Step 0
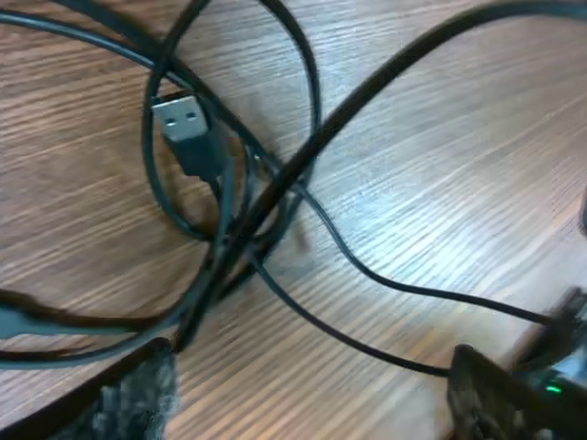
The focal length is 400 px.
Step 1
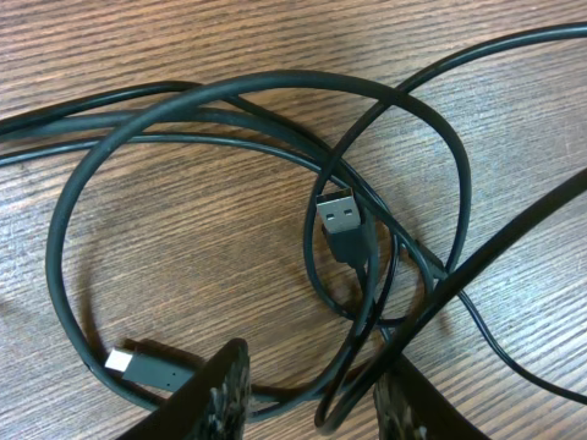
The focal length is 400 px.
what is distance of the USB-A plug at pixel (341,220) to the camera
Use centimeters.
Along the camera's viewing axis, the USB-A plug at pixel (341,220) is 14 centimeters out.
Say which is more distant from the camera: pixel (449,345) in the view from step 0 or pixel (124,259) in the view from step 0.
Between pixel (449,345) in the view from step 0 and pixel (124,259) in the view from step 0, the one lying at greater depth is pixel (449,345) in the view from step 0.
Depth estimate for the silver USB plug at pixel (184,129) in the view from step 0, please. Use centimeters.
The estimated depth of the silver USB plug at pixel (184,129) in the view from step 0 from the camera is 13 centimeters.
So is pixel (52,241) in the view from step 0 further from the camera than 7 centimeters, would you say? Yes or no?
yes
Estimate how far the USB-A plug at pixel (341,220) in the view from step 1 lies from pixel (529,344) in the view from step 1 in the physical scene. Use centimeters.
Measured point to point, pixel (529,344) in the view from step 1 and the USB-A plug at pixel (341,220) in the view from step 1 are 14 centimeters apart.
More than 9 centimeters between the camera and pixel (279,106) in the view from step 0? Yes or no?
yes
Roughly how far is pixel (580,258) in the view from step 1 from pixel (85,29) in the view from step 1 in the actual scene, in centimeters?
Pixel (580,258) in the view from step 1 and pixel (85,29) in the view from step 1 sit about 24 centimeters from each other.
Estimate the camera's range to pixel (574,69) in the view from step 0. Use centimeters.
The distance from the camera to pixel (574,69) in the view from step 0 is 31 centimeters.
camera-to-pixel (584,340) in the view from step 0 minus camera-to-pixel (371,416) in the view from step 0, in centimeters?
Relative to the camera, pixel (584,340) in the view from step 0 is deeper than pixel (371,416) in the view from step 0 by 14 centimeters.
